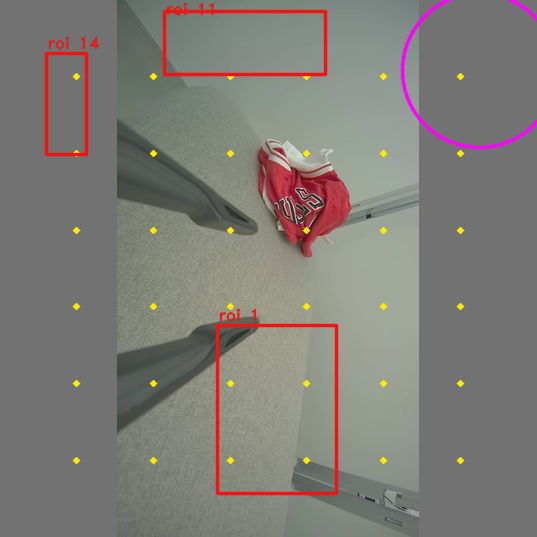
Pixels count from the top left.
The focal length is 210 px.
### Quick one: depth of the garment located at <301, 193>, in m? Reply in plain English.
The garment located at <301, 193> appears at a camera distance of 0.393 meters.

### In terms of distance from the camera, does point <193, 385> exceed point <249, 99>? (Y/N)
N.

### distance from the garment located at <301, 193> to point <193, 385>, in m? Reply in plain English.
The actual distance between the garment located at <301, 193> and point <193, 385> is close to 0.349 meters.

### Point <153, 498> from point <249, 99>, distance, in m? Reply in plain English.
Point <153, 498> and point <249, 99> are 0.939 meters apart.

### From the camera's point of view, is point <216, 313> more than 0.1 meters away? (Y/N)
Y.

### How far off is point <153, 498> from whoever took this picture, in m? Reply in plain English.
Relative to the camera, point <153, 498> sits at a depth of 0.159 meters.

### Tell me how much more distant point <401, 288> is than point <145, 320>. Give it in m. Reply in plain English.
The difference in camera distance, point <401, 288> minus point <145, 320>, is 0.534 meters.

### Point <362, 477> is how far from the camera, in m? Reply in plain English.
Point <362, 477> is at a depth of 0.487 meters.

